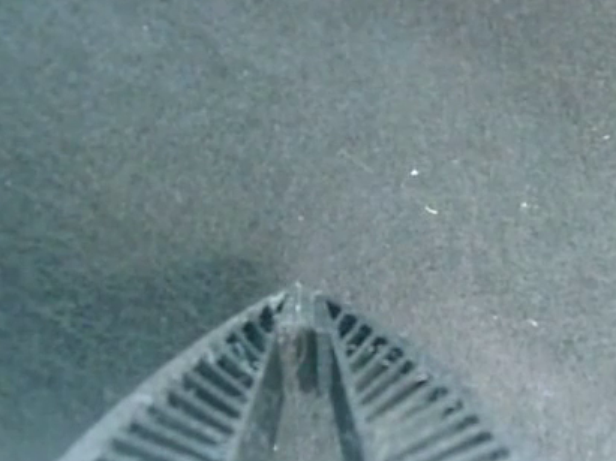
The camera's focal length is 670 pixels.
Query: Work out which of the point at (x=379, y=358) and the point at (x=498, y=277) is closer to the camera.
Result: point at (x=379, y=358)
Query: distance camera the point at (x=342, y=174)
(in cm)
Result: 15.5
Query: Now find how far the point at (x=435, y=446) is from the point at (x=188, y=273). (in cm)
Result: 7.4
